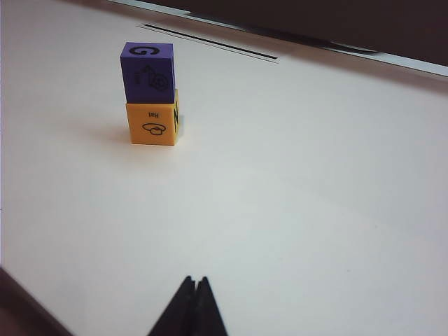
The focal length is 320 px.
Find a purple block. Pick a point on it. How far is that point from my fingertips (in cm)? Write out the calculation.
Where the fingertips would meet: at (198, 290), depth: about 9.6 cm
Purple block: at (147, 62), depth: about 32.2 cm
Ahead = object depth - fingertip depth = 32.2 - 9.6 = 22.6 cm
Right of the fingertips: about -7.2 cm
Down from the fingertips: about -14.3 cm
Straight-line distance = sqrt(ahead^2 + right^2 + down^2) = sqrt(22.6^2 + (-7.2)^2 + (-14.3)^2) = 27.7 cm
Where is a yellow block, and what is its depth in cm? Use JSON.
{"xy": [152, 122], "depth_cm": 35.8}
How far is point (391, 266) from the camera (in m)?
0.255
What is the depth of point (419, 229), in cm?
28.9
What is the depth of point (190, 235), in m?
0.268
